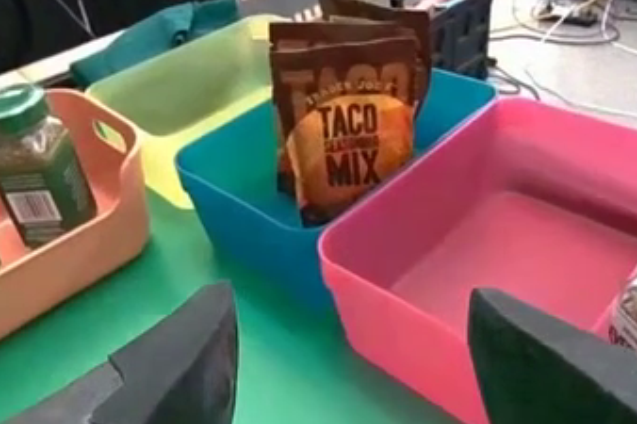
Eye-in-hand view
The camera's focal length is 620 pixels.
Which lies at a greater distance from the gripper's fingertips, the blue tray seen at (247, 213) or the pink tray seen at (521, 213)?
the pink tray
Moving the blue tray seen at (247, 213) horizontally to reach the dark green jar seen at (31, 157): right or left?
left
